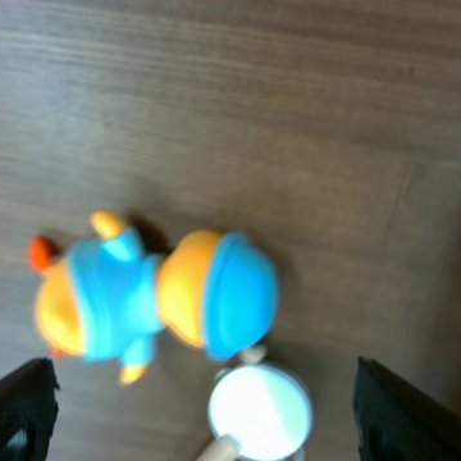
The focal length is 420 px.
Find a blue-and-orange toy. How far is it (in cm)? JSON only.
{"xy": [119, 293], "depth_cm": 17.1}
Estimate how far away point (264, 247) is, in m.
0.21
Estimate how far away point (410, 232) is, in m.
0.20
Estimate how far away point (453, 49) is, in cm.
18.4
